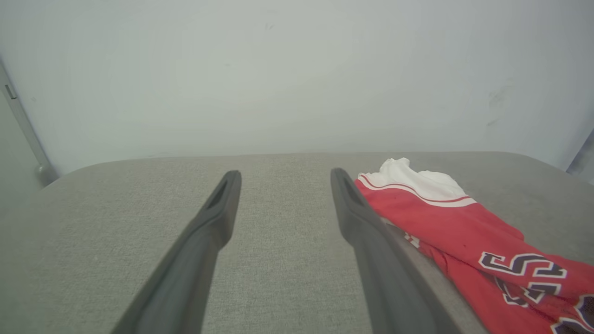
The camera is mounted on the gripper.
1. The spot at [206, 153] and the spot at [229, 32]: distance? Give it in cm. Round it.
34 cm
2. Depth comparison between the spot at [403, 190] and the spot at [201, 100]: which is farther?
The spot at [201, 100]
3. The spot at [300, 118] is it farther from camera than the spot at [109, 305]?
Yes
4. Tell me the distance from the viewpoint to the spot at [229, 32]. Give it in cm. Round it.
54 cm
5. If I'm looking through this camera, how far away is the spot at [456, 26]? Give it in cm. Round it.
60 cm
6. Tell me if the spot at [206, 153] is nearer to the camera than 100 cm.
Yes
